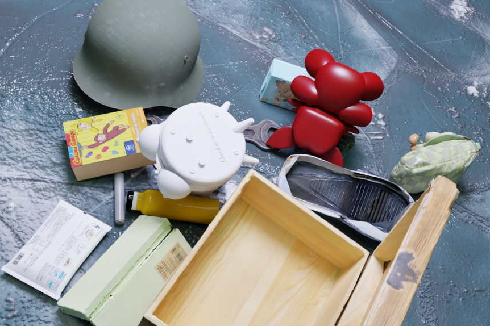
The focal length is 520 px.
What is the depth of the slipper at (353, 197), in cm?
93.5
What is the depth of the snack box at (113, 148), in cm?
83.8
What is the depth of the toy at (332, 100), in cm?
95.3
